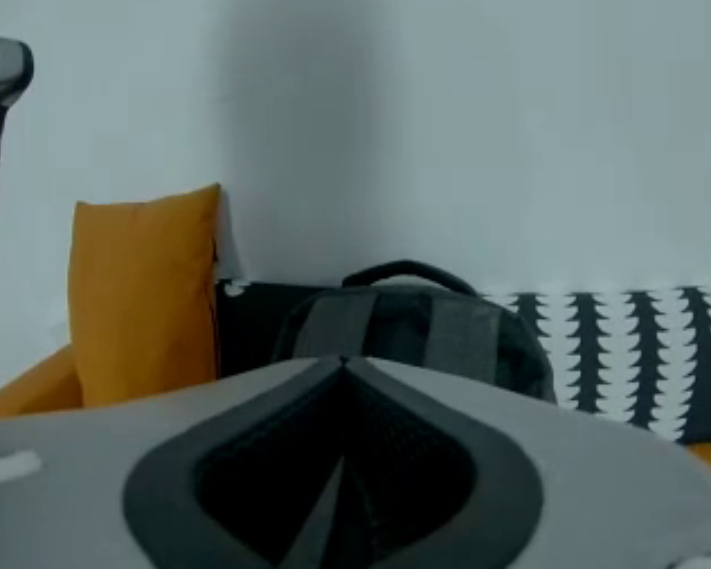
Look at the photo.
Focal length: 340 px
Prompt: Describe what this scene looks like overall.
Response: A dim indoor view shows a pale, plain wall with a soft shadow on it. In front of the wall are an orange cushion, a dark bag and a black-and-white patterned item. A grey surface and a dark shape with a pointed top fill the foreground.

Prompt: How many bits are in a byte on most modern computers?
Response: Eight

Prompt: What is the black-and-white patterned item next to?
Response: The dark bag with a handle.

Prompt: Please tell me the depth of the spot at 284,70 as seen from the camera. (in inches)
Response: 14.6

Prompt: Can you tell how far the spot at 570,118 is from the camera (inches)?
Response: 11.3

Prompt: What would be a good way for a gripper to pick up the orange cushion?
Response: Pinch a top corner and lift gently.

